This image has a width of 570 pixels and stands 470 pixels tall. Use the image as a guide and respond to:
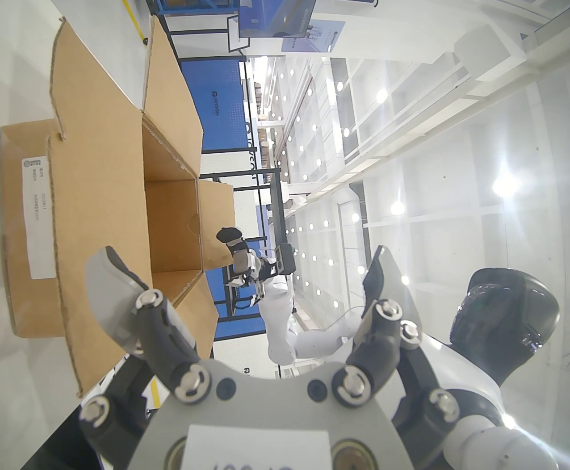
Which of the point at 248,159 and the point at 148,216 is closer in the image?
the point at 148,216

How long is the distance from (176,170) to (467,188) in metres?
4.313

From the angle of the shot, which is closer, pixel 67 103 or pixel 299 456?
pixel 299 456

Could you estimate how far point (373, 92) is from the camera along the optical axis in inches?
171.77

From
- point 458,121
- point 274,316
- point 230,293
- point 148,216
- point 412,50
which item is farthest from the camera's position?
point 458,121

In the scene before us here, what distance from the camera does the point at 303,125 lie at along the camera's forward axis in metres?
6.030

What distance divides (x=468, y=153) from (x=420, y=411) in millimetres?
4560

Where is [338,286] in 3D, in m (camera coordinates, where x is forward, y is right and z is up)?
(5.731, 1.426, -1.359)

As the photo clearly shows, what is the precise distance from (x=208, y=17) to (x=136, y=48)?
1339 millimetres

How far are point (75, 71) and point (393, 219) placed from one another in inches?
192.43

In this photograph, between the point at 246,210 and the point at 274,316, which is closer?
the point at 274,316

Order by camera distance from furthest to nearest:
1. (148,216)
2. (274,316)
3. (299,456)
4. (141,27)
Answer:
1. (141,27)
2. (274,316)
3. (148,216)
4. (299,456)

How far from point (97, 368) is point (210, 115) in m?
3.657

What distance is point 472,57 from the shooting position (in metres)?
2.682

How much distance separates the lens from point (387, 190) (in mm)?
4596

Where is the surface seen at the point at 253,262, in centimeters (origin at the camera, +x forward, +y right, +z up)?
(50.4, -7.5, -6.6)

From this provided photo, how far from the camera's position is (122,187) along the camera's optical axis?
0.559 feet

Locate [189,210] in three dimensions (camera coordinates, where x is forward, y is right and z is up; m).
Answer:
(0.505, -0.231, 0.059)

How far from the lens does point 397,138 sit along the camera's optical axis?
4029 mm

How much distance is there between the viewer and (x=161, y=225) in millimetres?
494

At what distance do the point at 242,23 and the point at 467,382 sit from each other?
3.104 m

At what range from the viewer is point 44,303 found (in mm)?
228

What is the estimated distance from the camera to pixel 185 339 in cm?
7.4
